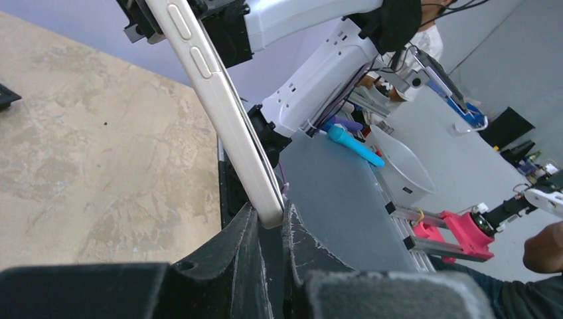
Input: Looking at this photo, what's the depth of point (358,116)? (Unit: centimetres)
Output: Point (358,116) sits about 133cm away.
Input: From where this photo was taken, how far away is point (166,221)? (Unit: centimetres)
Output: It's 42cm away.
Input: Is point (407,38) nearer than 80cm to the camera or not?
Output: Yes
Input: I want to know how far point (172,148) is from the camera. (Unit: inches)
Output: It's roughly 21in from the lens.
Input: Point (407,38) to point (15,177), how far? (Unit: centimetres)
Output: I get 55cm.
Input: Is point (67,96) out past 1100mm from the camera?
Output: No
